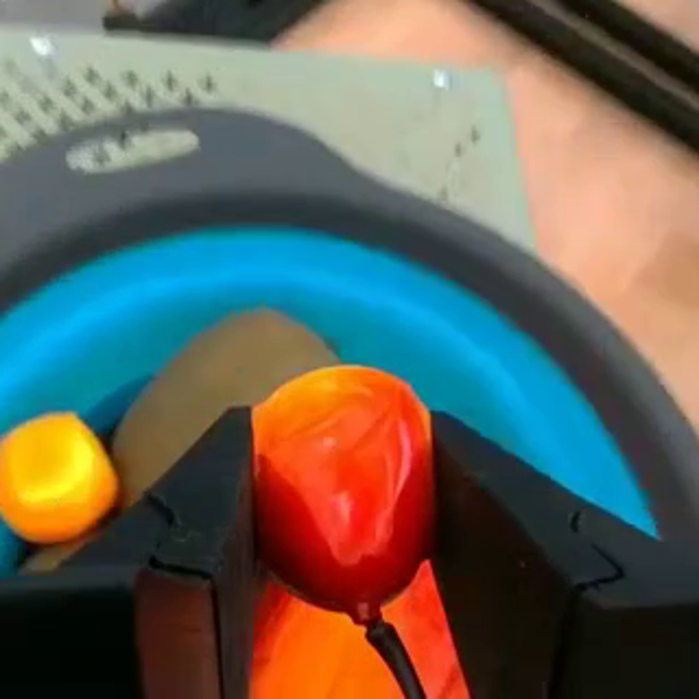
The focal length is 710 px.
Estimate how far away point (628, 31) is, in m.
0.532
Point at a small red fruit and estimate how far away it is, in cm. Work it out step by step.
Location: (341, 424)
Endpoints: (344, 368), (344, 610)
Size in the image = 610 - 368 = 242 px
Physical size ≈ 3.2 cm
Distance = focal length * physical size / size in the image = 710 * 3.2 / 242 = 9.4 cm
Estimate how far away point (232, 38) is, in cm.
49.7
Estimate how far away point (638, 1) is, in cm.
56.6
